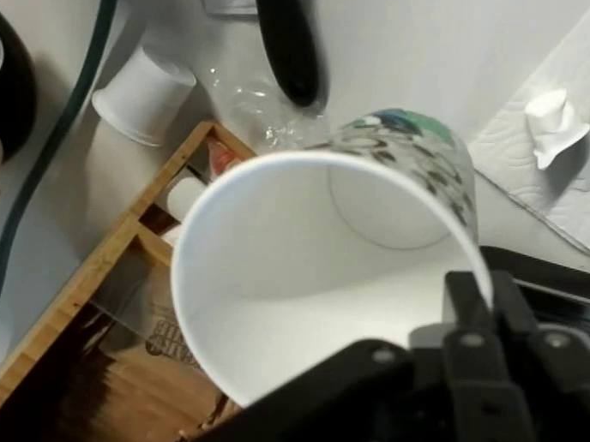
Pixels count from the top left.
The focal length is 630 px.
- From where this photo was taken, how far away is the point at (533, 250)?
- Roughly 43.2 cm.
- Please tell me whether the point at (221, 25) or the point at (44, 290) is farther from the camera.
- The point at (44, 290).
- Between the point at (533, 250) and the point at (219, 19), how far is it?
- Roughly 26.0 cm.
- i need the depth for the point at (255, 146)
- Roughly 42.8 cm.
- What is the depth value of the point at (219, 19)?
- Roughly 39.0 cm.
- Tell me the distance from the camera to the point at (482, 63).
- Roughly 37.2 cm.
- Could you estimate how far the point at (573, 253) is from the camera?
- Roughly 42.5 cm.
